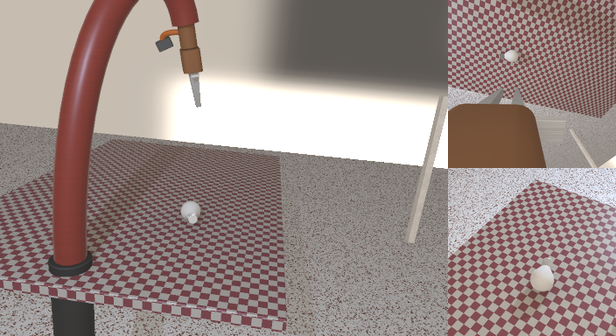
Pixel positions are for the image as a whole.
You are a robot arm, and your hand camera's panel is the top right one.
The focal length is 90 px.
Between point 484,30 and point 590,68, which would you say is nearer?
point 484,30

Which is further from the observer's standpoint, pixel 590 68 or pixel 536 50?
pixel 590 68

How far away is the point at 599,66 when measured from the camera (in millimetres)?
580

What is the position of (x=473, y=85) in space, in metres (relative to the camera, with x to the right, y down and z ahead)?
(-0.334, 0.009, 0.470)

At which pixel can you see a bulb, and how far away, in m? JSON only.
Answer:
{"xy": [509, 56], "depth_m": 0.389}

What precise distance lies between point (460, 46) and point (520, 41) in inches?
10.86

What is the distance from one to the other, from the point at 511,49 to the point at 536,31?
0.143 metres

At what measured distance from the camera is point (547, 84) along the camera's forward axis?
22.19 inches

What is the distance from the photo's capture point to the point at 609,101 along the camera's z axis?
2.452 ft

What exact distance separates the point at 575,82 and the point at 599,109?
36.3cm

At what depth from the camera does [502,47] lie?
1.363ft

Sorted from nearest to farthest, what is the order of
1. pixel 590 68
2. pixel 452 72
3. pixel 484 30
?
1. pixel 484 30
2. pixel 452 72
3. pixel 590 68

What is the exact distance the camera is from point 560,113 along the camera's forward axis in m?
2.022

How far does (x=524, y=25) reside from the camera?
0.395 m

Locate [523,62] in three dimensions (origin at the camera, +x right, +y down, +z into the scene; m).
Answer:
(-0.049, -0.114, 0.470)

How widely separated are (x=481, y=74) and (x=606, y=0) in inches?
26.04

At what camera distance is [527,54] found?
1.497 ft

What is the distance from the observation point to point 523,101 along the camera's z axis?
0.590 metres
